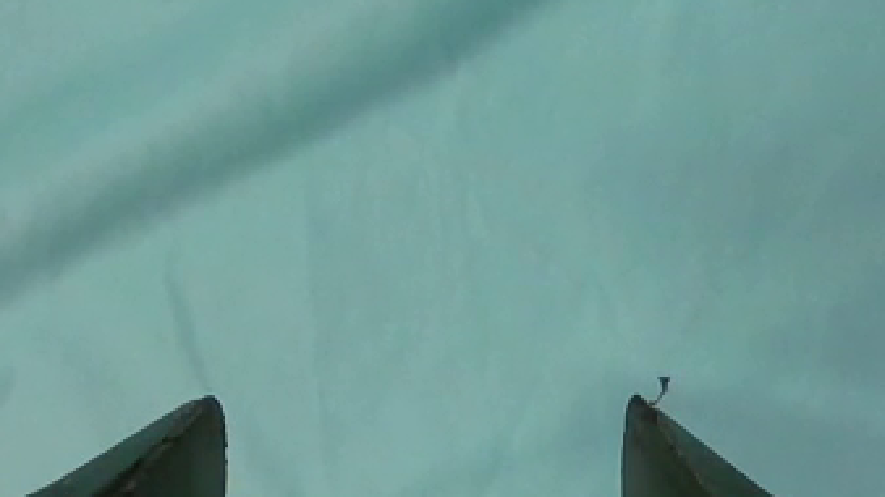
Question: Is the fingertip distance to the teal fabric located at (409, 69) shorter than 2 inches?
A. No B. Yes
Answer: A

